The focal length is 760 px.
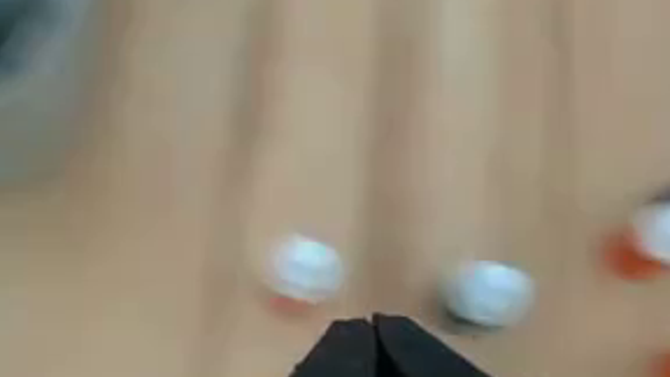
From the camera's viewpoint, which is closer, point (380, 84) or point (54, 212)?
point (54, 212)

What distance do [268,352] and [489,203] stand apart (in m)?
0.092

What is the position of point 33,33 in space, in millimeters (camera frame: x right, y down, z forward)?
(-82, -42, 202)

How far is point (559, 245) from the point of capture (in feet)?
0.866

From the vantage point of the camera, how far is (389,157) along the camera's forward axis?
266 millimetres

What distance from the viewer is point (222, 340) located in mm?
237

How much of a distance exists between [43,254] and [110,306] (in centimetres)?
2.8

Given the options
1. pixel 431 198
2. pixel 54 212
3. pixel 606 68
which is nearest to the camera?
pixel 54 212

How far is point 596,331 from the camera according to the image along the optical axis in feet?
0.839

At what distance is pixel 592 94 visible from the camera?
0.938ft

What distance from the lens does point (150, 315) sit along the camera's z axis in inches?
9.32

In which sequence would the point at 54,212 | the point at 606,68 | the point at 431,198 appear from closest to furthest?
the point at 54,212 → the point at 431,198 → the point at 606,68

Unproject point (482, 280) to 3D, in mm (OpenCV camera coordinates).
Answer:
(43, 27, 222)

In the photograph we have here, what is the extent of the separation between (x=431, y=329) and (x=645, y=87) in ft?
0.416

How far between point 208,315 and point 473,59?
0.135 meters

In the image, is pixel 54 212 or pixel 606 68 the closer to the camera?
pixel 54 212

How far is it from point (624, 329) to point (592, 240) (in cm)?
3.2

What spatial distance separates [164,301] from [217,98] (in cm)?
7.3

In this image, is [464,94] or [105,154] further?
[464,94]

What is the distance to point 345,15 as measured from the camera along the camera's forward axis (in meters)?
0.282

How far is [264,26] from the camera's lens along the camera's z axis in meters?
0.276

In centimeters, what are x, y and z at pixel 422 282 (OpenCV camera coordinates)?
(2.9, 3.1, 25.3)

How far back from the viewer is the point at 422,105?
27.5 cm
